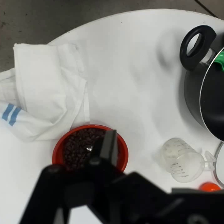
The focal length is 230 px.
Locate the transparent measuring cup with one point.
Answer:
(181, 160)

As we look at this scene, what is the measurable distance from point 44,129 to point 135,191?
1.452 feet

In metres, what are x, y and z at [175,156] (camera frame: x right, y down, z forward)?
(0.149, 0.104, 0.518)

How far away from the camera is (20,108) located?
0.523 meters

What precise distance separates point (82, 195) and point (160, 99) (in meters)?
0.457

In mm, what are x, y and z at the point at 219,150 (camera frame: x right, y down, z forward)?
(300, 108, 608)

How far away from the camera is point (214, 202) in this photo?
88 mm

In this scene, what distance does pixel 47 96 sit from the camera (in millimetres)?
506

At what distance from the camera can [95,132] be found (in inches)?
20.53

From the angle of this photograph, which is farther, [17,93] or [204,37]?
[17,93]

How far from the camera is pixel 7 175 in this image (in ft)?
1.863

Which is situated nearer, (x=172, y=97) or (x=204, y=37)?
(x=204, y=37)

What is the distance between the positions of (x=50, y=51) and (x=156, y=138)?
321mm

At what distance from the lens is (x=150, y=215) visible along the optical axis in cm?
7.7

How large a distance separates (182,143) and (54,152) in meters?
0.299

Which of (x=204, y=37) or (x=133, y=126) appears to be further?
(x=133, y=126)

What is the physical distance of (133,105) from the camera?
54.3 cm

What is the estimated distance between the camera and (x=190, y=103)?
490 mm
